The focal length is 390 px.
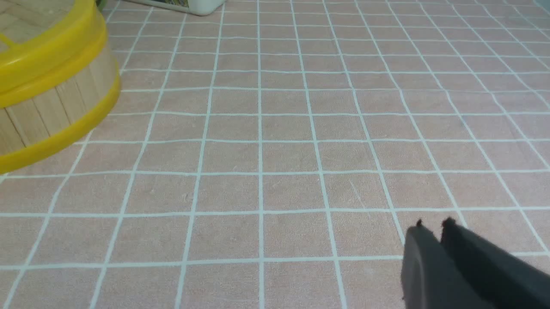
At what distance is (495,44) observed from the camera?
1.602 ft

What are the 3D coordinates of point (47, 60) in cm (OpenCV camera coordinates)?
(-17.1, -7.4, 28.4)

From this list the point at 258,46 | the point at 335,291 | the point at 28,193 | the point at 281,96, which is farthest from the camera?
the point at 258,46

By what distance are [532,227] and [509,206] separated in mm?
21

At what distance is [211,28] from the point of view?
19.71 inches

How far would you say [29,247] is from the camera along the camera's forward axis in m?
0.252

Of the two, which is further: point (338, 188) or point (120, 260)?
point (338, 188)

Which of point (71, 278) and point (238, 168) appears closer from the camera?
point (71, 278)

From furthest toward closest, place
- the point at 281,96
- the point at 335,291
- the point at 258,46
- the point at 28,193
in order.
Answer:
the point at 258,46, the point at 281,96, the point at 28,193, the point at 335,291

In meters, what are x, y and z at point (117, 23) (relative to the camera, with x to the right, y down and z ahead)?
(-0.211, -0.177, 0.500)

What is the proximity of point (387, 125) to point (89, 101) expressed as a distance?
262mm

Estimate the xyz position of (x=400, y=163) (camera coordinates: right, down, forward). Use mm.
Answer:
(97, 2, 321)

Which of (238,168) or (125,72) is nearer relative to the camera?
(238,168)

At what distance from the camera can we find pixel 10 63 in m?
0.262

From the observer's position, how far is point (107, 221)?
270 mm

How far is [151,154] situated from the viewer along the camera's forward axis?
320 millimetres

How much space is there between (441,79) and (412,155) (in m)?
0.140

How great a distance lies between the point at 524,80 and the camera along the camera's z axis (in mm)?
427

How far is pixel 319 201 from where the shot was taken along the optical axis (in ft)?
0.948

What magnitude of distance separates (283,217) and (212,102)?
156mm

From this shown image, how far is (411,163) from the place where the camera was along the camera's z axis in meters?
0.322

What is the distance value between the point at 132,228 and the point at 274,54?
270 mm

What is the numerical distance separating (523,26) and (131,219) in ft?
1.813
